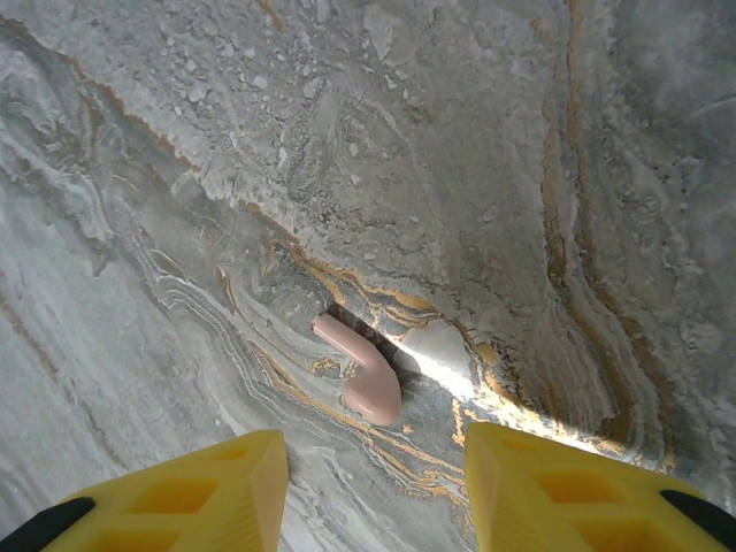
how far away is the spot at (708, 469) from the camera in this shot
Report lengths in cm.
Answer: approx. 8.9 cm
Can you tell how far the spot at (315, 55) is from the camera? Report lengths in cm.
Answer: approx. 10.5 cm
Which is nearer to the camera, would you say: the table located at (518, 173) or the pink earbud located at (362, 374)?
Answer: the table
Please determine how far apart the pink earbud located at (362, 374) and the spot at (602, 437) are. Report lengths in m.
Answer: approx. 0.058 m
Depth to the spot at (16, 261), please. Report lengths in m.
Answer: approx. 0.194 m
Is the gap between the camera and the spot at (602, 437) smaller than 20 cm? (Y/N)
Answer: Y
